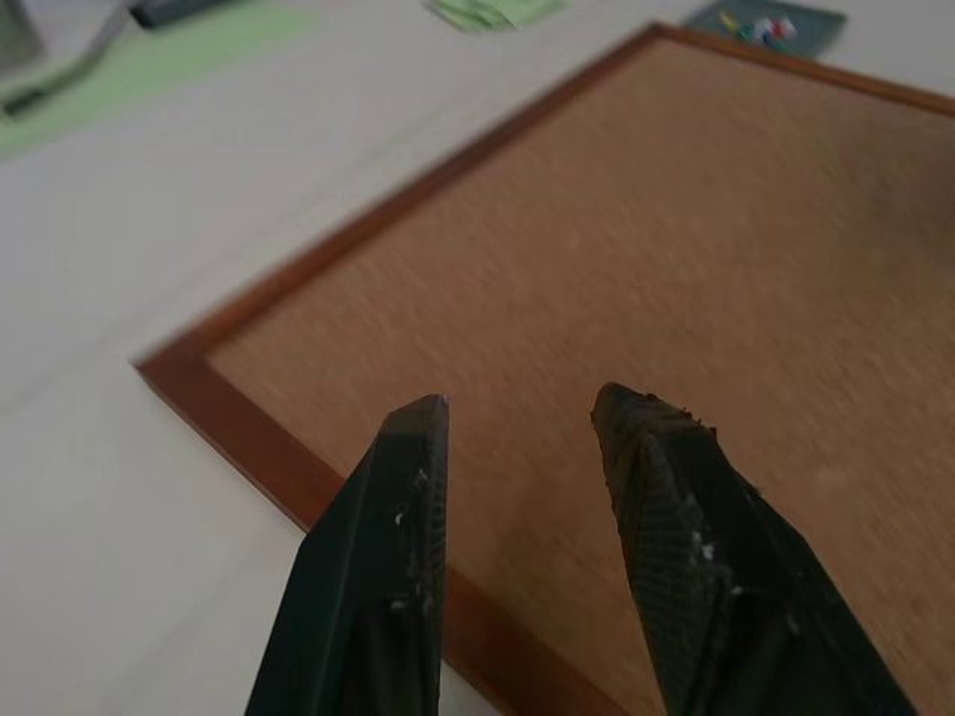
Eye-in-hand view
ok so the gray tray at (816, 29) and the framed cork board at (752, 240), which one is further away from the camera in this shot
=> the gray tray
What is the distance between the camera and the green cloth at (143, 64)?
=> 41.5 cm
